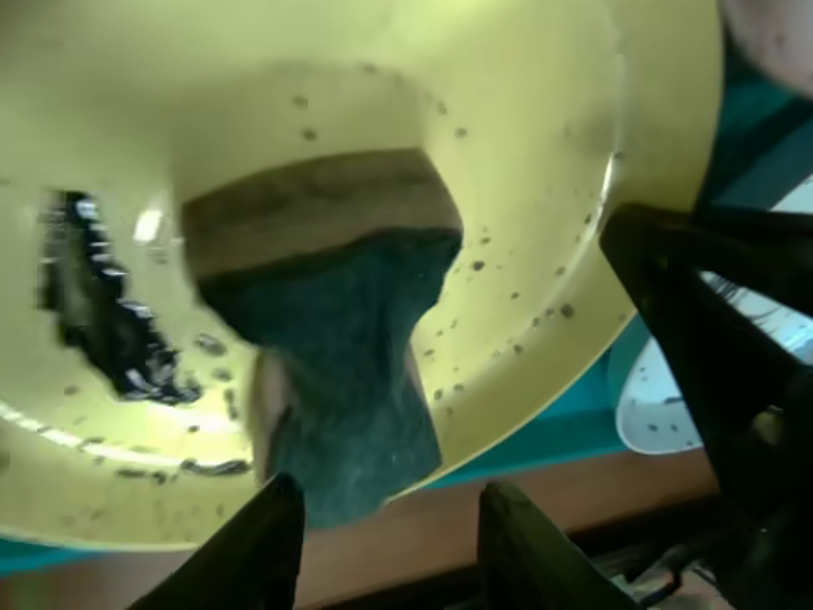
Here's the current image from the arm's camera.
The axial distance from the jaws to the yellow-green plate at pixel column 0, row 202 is 2.4 centimeters.
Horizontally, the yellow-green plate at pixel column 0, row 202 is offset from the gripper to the left.
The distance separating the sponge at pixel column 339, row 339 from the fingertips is 2.9 centimeters.
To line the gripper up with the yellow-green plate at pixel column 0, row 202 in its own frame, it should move 6.8 centimeters left and 4.6 centimeters up.
